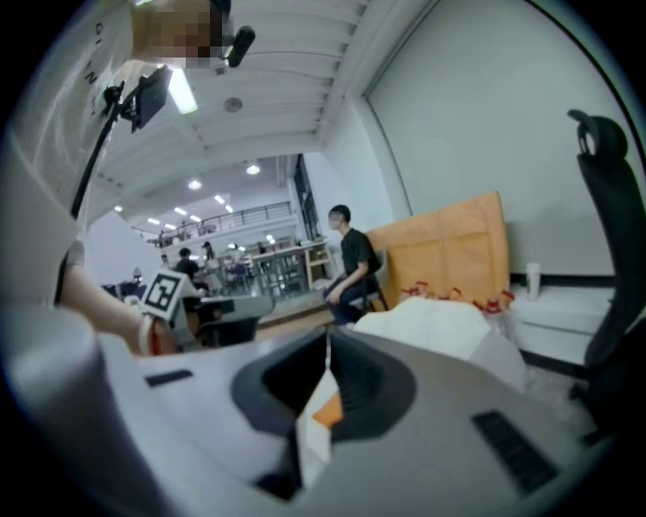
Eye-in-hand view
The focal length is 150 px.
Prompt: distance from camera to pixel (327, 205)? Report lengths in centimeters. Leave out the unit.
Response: 281.3

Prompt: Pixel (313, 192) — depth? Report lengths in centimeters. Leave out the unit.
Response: 343.2

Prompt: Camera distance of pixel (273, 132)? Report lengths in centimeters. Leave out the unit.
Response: 193.7

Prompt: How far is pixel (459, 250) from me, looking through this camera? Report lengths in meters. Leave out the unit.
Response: 0.745

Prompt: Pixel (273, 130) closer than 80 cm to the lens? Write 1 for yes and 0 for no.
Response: 0

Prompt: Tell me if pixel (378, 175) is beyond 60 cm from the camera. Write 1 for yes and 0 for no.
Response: 1

